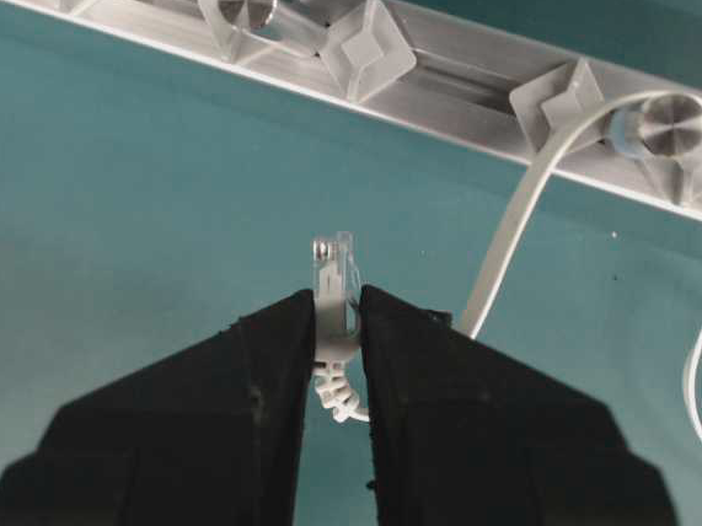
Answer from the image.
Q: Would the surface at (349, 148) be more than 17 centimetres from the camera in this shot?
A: Yes
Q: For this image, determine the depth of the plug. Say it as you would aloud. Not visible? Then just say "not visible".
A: Sixteen centimetres
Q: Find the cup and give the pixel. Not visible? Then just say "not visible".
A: not visible
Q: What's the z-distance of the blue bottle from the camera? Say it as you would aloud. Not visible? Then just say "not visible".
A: not visible
